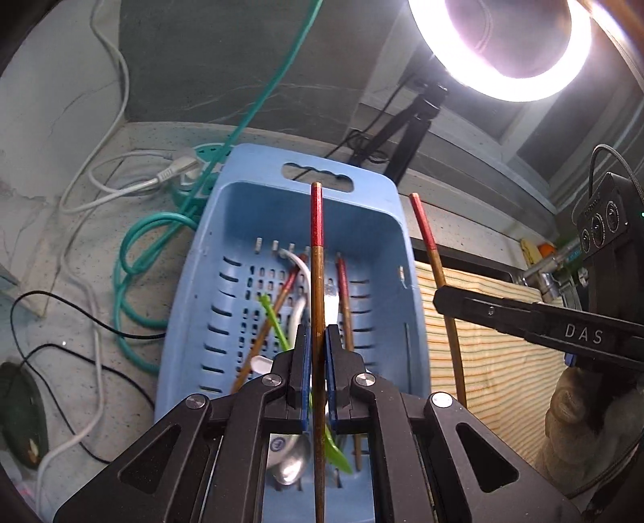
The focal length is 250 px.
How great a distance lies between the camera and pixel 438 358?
22.3cm

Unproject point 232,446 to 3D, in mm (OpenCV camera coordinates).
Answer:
(-22, 47, 50)

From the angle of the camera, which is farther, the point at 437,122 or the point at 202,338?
the point at 437,122

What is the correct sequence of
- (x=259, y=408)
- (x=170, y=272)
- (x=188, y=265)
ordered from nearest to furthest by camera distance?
(x=259, y=408), (x=188, y=265), (x=170, y=272)

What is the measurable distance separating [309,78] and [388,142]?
0.487 ft

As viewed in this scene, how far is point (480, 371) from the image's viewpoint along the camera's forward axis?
229 mm

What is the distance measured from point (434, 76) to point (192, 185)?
0.975 ft

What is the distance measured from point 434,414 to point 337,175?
0.23 metres

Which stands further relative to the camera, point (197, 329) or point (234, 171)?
point (234, 171)

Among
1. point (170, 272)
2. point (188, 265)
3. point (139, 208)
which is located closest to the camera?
point (188, 265)

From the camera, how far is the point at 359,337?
9.38 inches

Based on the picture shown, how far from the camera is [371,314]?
245 mm

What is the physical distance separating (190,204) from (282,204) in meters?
0.11

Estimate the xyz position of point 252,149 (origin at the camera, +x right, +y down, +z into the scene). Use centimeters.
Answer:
(-6.7, -12.0, 22.7)

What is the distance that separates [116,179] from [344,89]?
0.35 meters

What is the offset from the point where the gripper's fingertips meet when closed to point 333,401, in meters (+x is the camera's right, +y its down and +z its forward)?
(0.006, 0.010, -0.056)

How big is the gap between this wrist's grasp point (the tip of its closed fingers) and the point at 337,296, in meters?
0.13

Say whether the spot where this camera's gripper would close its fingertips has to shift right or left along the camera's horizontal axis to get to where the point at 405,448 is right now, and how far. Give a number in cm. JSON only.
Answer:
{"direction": "right", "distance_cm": 2.3}

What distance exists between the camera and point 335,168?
0.25 meters

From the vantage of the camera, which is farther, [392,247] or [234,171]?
[392,247]

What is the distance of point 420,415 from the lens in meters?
0.07

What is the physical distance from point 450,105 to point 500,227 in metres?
0.29

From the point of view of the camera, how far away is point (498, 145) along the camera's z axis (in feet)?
1.36

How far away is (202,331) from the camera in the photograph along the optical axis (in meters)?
0.18

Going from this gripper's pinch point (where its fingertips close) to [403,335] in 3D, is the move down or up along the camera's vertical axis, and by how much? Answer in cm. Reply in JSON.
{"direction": "down", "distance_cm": 2.2}

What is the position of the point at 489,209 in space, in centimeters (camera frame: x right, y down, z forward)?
(35.5, -11.9, 41.2)

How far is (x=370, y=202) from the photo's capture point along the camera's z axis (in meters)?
0.23
